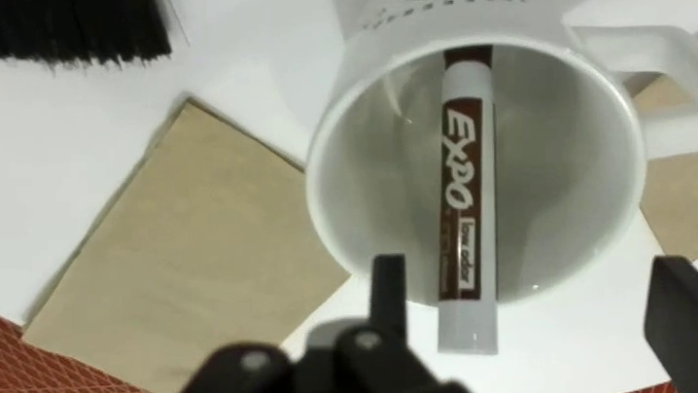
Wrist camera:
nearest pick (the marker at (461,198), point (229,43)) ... The marker at (461,198)
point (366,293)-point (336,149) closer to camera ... Point (336,149)
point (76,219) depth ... 329 mm
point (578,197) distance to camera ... 222 mm
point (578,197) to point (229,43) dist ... 140 mm
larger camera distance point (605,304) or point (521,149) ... Point (605,304)
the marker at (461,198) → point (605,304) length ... 173 mm
